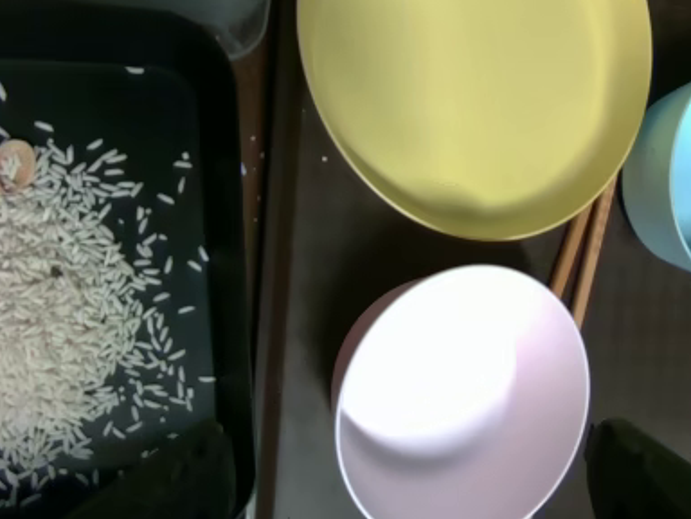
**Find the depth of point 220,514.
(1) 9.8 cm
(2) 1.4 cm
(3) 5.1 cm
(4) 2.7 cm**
(1) 9.8 cm

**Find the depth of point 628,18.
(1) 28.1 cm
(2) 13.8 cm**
(1) 28.1 cm

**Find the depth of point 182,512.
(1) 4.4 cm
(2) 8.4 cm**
(2) 8.4 cm

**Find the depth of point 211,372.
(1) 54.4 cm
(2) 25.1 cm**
(2) 25.1 cm

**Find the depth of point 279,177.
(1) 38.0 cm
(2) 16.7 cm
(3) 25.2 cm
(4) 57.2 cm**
(3) 25.2 cm

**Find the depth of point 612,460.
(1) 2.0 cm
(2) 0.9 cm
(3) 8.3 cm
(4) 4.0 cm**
(3) 8.3 cm

